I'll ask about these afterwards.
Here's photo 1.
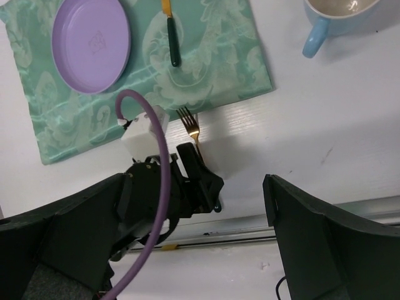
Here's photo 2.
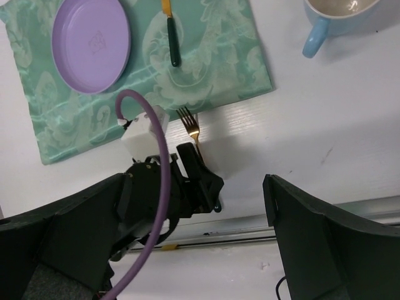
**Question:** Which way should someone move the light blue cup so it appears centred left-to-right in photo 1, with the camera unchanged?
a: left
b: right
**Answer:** a

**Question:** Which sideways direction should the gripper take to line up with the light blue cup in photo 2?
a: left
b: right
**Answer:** b

